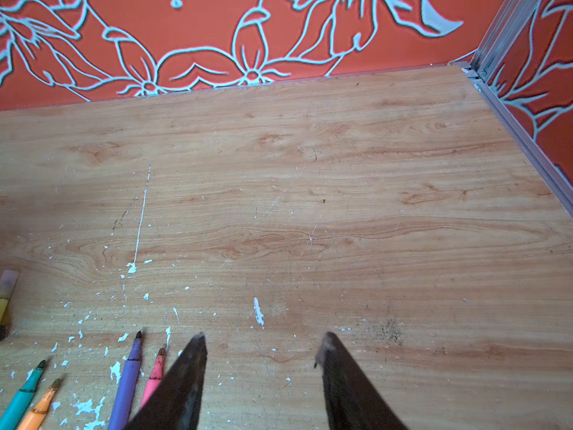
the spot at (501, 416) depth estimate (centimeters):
22.7
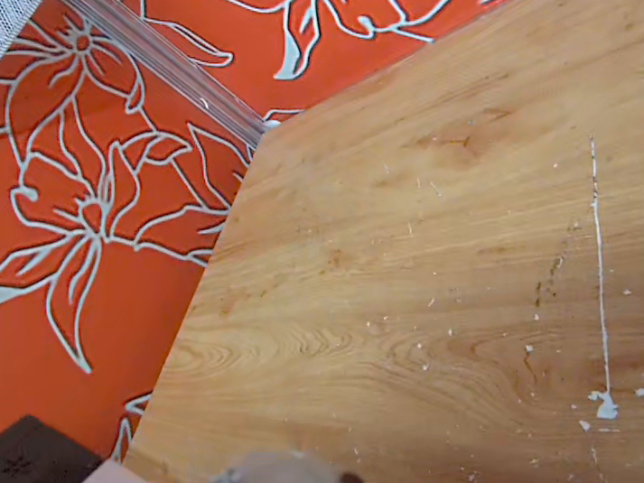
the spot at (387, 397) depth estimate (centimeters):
45.1
